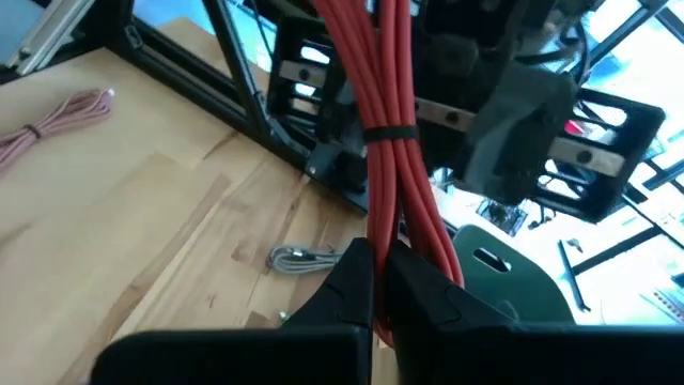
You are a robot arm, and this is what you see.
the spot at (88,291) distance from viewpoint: 27 cm
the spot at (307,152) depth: 50 cm
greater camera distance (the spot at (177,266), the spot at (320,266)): the spot at (320,266)
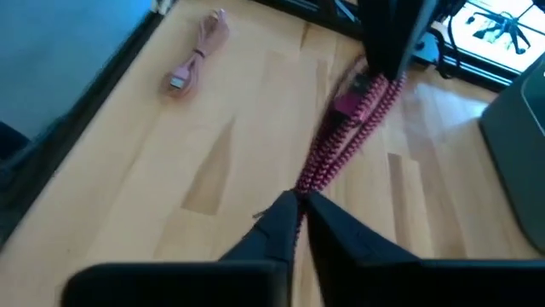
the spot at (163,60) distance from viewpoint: 32 cm
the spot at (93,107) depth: 27 cm
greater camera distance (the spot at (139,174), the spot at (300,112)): the spot at (300,112)
